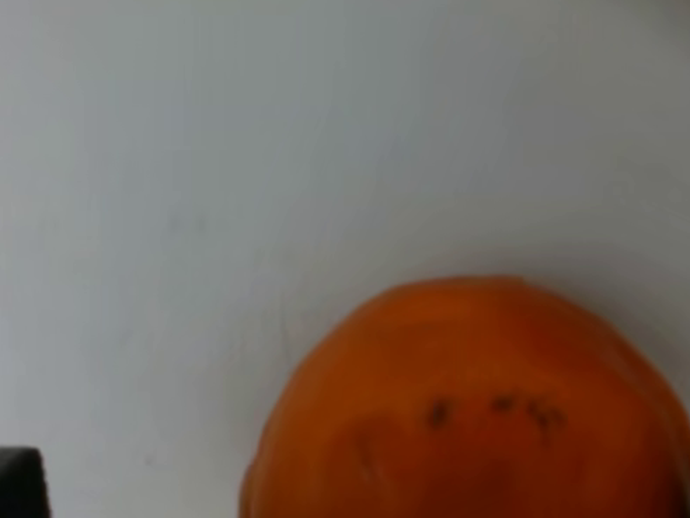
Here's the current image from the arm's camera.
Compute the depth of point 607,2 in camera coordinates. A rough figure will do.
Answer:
0.16m
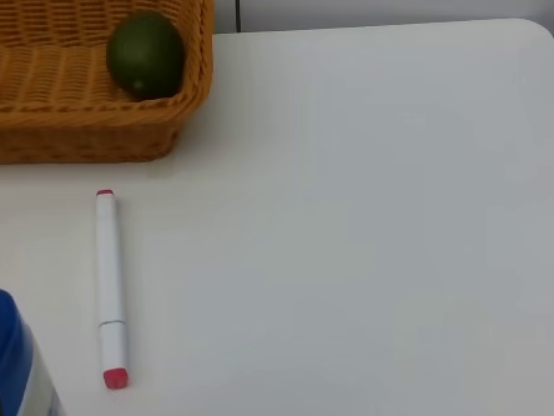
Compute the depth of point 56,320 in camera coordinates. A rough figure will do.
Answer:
0.45m
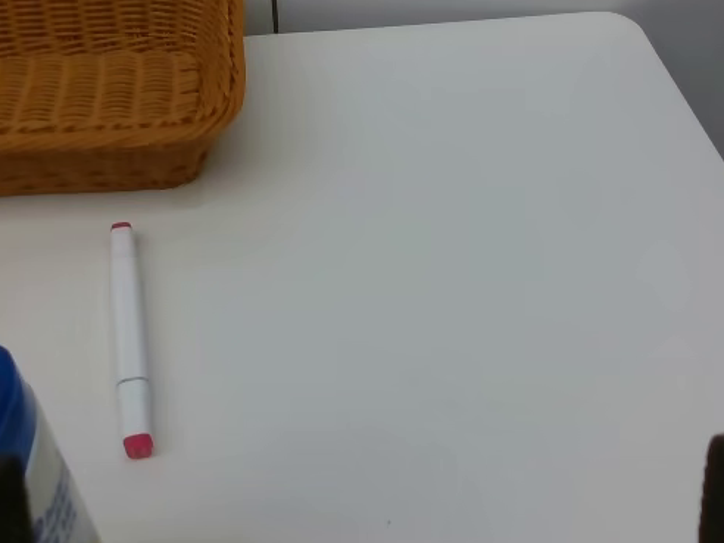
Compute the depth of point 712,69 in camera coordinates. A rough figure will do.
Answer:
0.76m
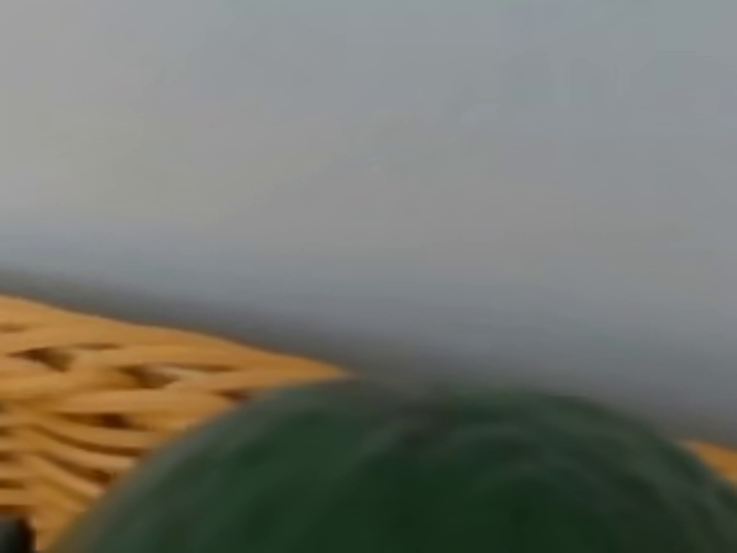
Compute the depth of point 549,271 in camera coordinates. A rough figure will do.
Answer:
0.22m
